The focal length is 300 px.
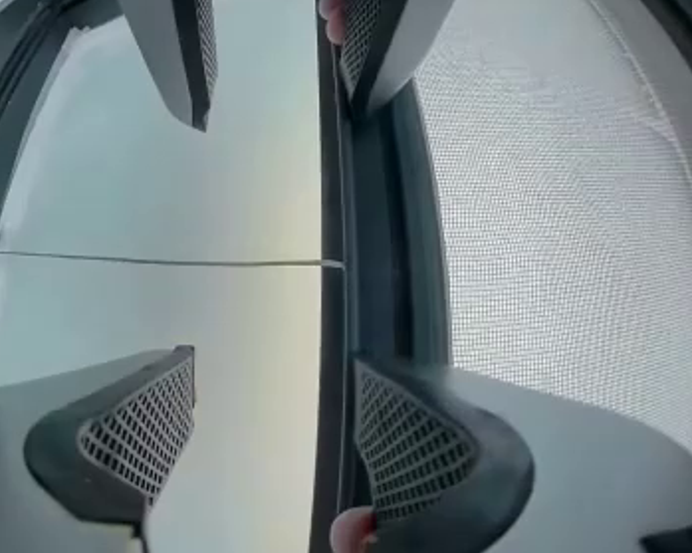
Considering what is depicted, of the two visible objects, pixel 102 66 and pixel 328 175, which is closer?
pixel 328 175

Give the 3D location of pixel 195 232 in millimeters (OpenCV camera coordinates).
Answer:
(-112, -30, 204)

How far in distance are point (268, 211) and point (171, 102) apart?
0.119 m

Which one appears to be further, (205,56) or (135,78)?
(135,78)

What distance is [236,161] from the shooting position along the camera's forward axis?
0.691ft

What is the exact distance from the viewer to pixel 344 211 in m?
0.119

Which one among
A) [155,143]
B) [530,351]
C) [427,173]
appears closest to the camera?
[427,173]

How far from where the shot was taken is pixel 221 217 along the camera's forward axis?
205 millimetres

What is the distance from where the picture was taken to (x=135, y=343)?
0.644 feet

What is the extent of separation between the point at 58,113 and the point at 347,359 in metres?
0.453

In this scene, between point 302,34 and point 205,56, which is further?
point 302,34

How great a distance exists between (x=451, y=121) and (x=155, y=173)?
24.9cm

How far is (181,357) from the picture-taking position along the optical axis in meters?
0.102

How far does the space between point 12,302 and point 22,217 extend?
10.3 centimetres

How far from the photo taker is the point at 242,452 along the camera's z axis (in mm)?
183

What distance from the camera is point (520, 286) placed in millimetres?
190

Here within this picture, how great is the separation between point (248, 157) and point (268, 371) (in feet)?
0.517

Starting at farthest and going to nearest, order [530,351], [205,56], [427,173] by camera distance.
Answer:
[530,351], [427,173], [205,56]

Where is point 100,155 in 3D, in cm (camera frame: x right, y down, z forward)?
(-24.8, -11.5, 22.1)

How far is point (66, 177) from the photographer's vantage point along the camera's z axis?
219mm

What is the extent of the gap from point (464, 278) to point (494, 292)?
21 millimetres

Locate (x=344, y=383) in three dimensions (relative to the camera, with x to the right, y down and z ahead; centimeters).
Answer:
(0.0, 4.1, 11.8)

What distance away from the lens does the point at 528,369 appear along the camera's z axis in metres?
0.183
